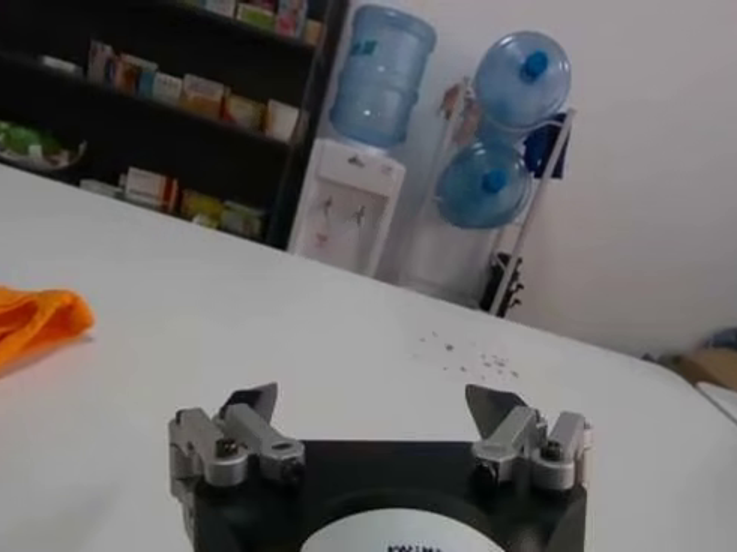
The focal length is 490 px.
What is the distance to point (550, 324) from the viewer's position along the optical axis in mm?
2094

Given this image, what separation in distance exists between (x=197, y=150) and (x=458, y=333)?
5.243 feet

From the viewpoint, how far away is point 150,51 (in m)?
1.779

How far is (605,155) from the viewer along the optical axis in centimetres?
187.6

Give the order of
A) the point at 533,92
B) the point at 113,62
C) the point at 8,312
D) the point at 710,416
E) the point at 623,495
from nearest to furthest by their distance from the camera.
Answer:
1. the point at 8,312
2. the point at 623,495
3. the point at 710,416
4. the point at 533,92
5. the point at 113,62

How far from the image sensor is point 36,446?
24.0 centimetres

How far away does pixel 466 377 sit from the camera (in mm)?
469

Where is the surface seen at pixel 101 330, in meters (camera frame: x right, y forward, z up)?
(-0.197, 0.353, -0.040)

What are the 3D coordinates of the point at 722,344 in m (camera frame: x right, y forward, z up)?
(1.473, 2.086, -0.284)

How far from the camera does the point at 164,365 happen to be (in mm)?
337

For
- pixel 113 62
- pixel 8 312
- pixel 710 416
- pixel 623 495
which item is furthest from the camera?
pixel 113 62

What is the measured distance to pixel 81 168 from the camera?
189.7 cm

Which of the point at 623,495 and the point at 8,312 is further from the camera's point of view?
the point at 623,495

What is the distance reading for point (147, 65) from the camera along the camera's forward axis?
1764 millimetres

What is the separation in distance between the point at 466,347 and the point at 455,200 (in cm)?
108.4

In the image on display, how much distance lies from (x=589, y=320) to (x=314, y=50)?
1513 mm

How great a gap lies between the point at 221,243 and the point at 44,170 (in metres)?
1.563

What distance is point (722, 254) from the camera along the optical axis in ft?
6.500

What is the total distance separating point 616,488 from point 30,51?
2256 mm

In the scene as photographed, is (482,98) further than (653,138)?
No

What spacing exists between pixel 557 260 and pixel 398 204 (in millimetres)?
684

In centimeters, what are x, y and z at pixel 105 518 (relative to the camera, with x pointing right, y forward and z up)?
(-12.0, 21.7, -11.0)
